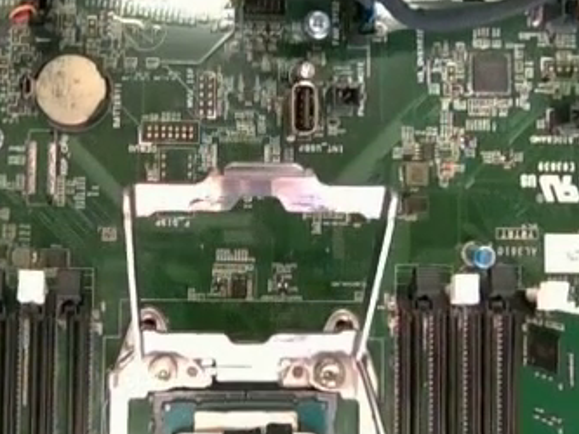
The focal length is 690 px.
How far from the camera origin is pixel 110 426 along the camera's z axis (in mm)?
192

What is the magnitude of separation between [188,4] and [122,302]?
89mm

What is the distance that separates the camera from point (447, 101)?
20.8cm

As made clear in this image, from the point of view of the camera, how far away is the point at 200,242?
198 mm

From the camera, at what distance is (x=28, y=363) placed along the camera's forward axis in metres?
0.19

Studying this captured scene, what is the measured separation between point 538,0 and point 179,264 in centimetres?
12.7

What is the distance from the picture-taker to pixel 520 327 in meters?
0.20

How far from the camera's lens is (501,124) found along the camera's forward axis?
0.688 ft

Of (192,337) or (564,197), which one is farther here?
(564,197)

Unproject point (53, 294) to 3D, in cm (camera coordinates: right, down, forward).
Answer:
(-6.5, 2.1, 18.5)

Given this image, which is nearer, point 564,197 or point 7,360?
point 7,360

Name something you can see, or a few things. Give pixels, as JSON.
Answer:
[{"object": "cpu cover", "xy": [261, 186]}]

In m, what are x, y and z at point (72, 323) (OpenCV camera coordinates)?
(-0.060, 0.030, 0.189)

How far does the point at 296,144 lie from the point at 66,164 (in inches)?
2.61

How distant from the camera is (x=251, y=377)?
193 mm

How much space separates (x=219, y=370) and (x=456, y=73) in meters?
0.11

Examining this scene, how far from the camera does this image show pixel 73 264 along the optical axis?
0.19 meters
